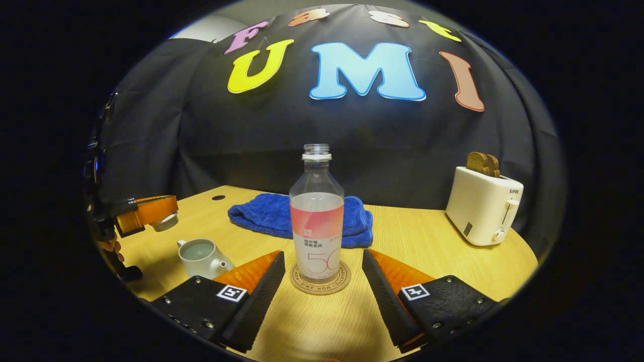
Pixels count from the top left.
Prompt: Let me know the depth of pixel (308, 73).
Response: I'd say 0.449 metres.

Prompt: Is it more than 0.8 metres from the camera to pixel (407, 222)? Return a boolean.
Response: False

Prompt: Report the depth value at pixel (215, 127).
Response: 0.656 metres, roughly.

